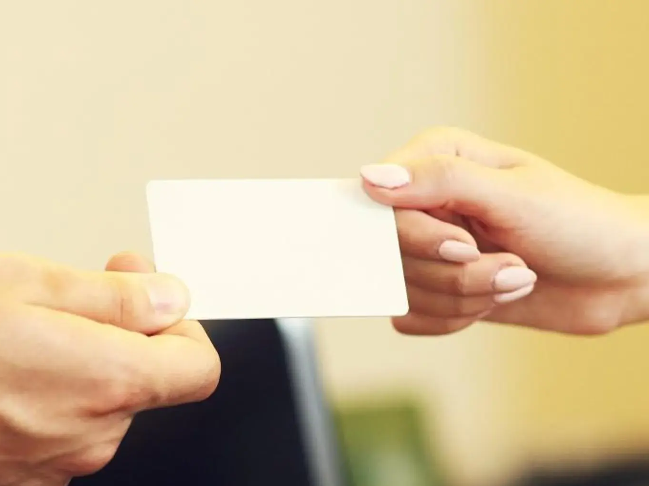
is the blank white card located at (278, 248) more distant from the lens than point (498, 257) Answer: nope
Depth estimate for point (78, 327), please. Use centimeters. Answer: around 70.3cm
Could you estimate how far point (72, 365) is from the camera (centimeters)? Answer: around 70.4cm
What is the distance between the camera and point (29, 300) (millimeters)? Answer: around 709mm
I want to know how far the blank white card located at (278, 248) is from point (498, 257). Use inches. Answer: around 5.8in
